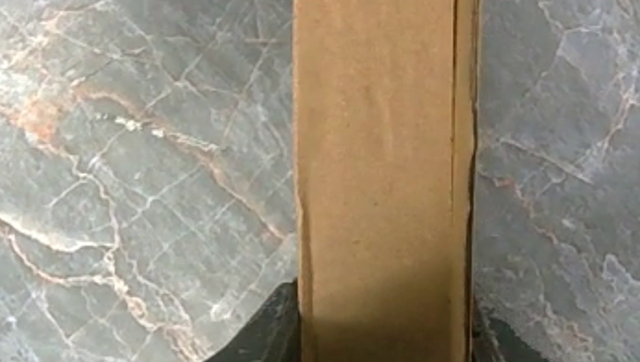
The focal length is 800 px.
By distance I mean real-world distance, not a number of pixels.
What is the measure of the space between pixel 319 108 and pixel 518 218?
99 millimetres

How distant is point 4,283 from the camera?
207mm

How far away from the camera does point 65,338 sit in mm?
208

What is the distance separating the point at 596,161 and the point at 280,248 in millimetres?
86

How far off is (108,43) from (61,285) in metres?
0.062

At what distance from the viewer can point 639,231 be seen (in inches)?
8.17

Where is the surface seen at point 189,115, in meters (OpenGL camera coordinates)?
(-0.032, 0.016, -0.206)

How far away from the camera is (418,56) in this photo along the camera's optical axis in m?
0.125

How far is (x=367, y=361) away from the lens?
126mm

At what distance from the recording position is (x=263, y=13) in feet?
0.672

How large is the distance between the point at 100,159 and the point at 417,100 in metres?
0.107

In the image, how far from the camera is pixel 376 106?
0.411 feet

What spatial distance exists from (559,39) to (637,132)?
32mm

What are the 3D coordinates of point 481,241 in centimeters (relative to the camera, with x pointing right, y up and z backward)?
(4.3, -1.6, -20.8)

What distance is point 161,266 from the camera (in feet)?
0.681

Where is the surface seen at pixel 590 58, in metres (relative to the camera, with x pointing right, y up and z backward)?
(0.072, 0.032, -0.206)

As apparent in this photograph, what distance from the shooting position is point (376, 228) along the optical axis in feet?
0.412

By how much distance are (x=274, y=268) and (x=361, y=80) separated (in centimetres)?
9.3
